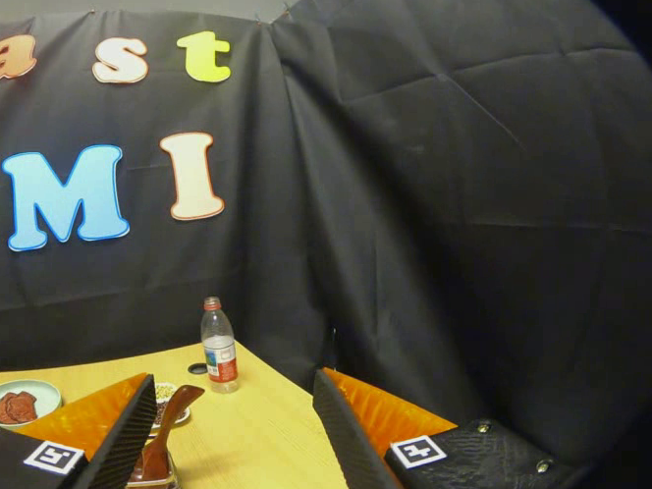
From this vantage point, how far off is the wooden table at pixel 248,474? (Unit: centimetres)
30.9cm
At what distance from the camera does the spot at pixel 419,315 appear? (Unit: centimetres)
74.6cm
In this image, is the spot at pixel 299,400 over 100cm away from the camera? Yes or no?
no
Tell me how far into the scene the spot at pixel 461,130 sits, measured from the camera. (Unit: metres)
0.628m
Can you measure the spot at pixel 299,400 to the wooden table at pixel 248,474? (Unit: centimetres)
20.5cm
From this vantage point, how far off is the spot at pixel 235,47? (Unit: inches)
37.6in
